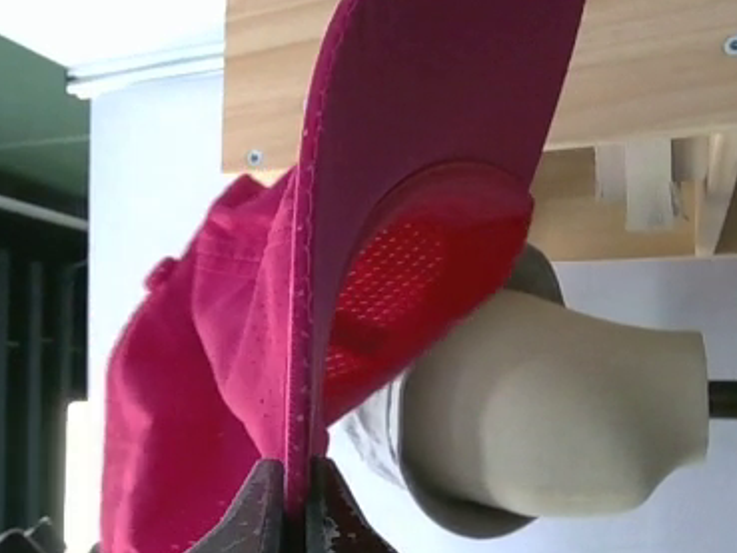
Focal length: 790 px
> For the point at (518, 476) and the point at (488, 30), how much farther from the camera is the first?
About 32.3 cm
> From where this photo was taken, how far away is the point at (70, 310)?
About 260.2 cm
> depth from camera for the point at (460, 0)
About 17.4 cm
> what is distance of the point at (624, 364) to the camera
About 53.2 cm
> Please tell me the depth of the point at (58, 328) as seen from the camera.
About 256.6 cm
